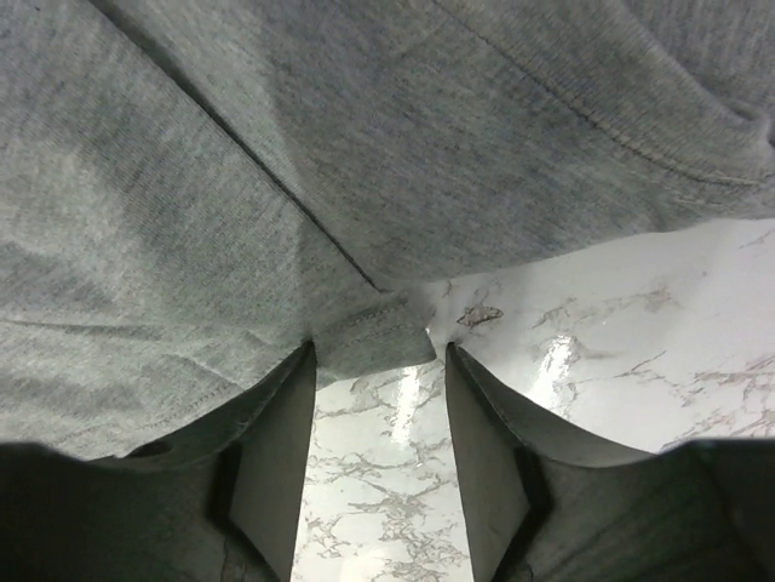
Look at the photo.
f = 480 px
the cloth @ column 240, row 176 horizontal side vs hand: left
